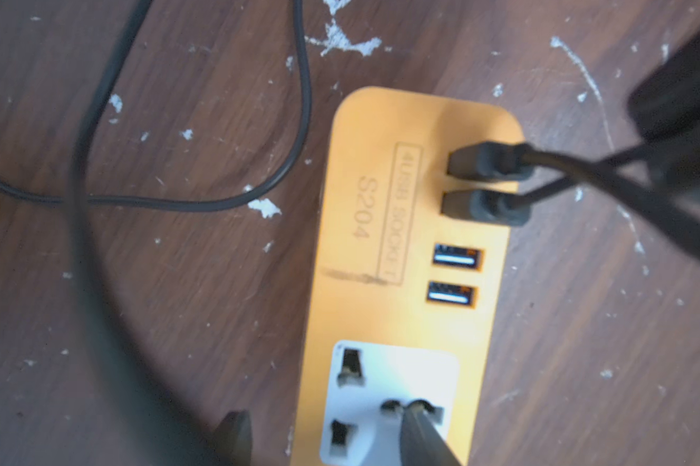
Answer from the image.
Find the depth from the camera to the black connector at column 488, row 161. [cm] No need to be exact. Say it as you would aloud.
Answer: Eight centimetres
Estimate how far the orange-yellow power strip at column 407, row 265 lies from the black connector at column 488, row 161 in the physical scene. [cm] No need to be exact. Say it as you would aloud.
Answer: Three centimetres
